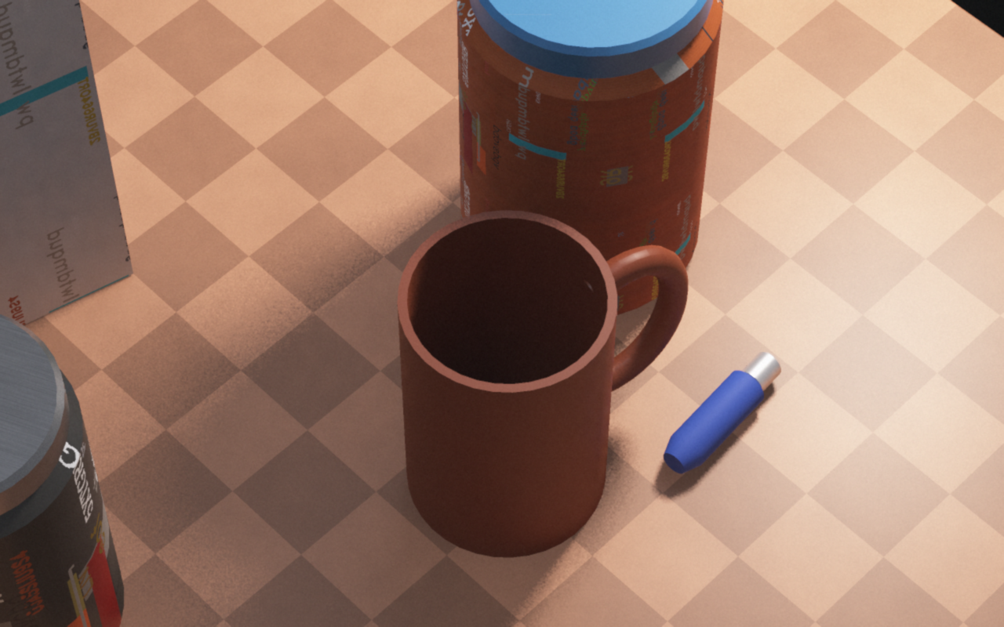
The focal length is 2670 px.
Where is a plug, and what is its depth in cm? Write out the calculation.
Pixel: (721, 414)
Opposite edges: (707, 398), (737, 426)
Size in pixels = √((737 - 707)² + (426 - 398)²) = 41 px
Physical size ≈ 1.4 cm
Depth = focal length × physical size / size in pixels = 2670 × 1.4 / 41 = 91.2 cm
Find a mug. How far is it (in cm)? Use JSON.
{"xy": [514, 331], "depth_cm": 90.3}
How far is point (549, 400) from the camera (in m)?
0.82
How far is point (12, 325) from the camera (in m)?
0.79
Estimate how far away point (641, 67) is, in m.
0.84
